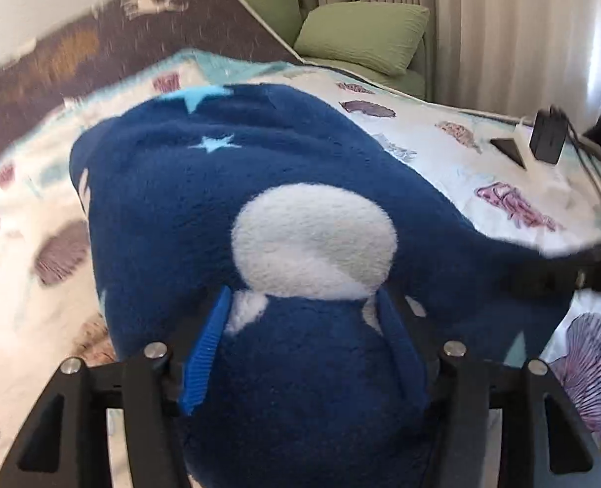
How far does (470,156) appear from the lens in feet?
1.176

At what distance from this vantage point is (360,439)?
0.271ft

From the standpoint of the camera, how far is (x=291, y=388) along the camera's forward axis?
90 mm

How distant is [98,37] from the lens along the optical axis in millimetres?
725

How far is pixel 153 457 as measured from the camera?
0.045m

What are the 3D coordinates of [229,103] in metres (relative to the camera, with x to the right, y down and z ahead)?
(-0.046, -0.089, 0.177)

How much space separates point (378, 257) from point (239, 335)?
0.201ft

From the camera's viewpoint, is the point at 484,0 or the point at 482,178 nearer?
the point at 482,178

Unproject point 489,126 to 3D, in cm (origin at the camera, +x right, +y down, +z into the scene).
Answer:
(36.0, -21.7, 46.5)

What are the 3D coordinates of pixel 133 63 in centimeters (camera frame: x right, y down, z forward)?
(-55.4, -57.4, 75.5)

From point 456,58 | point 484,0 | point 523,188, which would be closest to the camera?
point 523,188

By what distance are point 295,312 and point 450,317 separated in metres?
0.064

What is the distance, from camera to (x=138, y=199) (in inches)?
5.12

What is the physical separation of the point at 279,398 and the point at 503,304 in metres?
0.098

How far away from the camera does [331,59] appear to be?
0.982 meters

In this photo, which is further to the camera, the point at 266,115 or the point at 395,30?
the point at 395,30

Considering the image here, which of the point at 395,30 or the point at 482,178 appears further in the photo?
the point at 395,30

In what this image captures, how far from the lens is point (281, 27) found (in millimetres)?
1051

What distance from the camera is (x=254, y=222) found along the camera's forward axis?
0.402 feet

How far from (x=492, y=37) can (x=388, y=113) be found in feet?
2.530

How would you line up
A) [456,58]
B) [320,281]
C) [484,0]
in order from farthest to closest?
1. [456,58]
2. [484,0]
3. [320,281]

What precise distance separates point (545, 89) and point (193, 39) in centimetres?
129.0

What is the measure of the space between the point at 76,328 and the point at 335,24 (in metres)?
1.224
